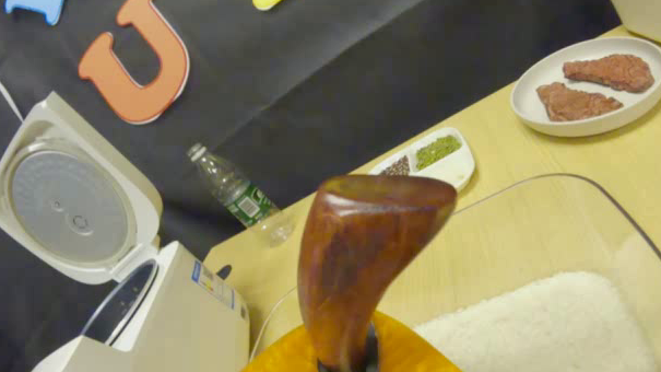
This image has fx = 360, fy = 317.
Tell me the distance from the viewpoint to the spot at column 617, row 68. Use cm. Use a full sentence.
In this image, the depth of the spot at column 617, row 68 is roughly 28.9 cm.

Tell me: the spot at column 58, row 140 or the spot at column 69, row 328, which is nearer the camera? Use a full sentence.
The nearer to the camera, of the spot at column 58, row 140 and the spot at column 69, row 328, is the spot at column 58, row 140.

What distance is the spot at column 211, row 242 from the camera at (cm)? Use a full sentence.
The photo places the spot at column 211, row 242 at a depth of 83.2 cm.

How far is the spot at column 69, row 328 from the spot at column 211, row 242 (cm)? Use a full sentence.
A straight line from the spot at column 69, row 328 to the spot at column 211, row 242 would be 57.3 cm long.

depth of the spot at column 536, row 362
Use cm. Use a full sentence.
The distance from the camera to the spot at column 536, row 362 comes out to 14.7 cm.

